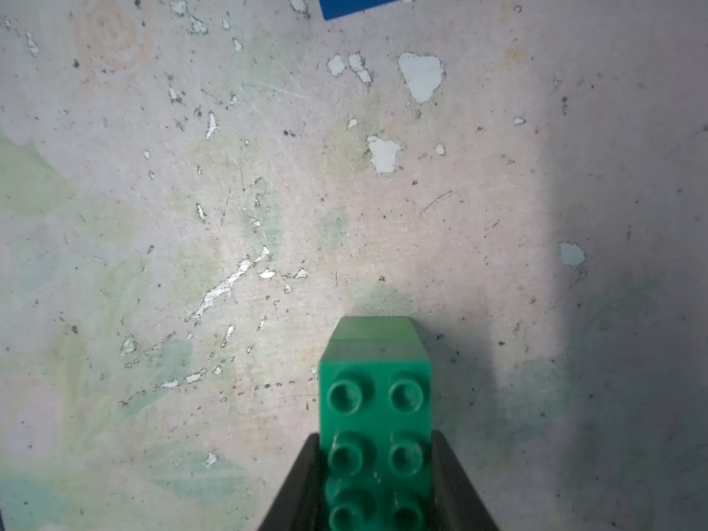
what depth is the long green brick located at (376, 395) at Approximately 3.1 inches.
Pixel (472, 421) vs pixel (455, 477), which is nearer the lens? Pixel (455, 477).
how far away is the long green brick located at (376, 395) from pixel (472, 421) That's roughly 3.4 inches.
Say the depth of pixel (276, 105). Close to 5.6 inches.
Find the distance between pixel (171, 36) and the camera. Approximately 5.7 inches.
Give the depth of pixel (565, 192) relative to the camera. 5.1 inches, roughly.
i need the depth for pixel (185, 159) Around 5.8 inches.
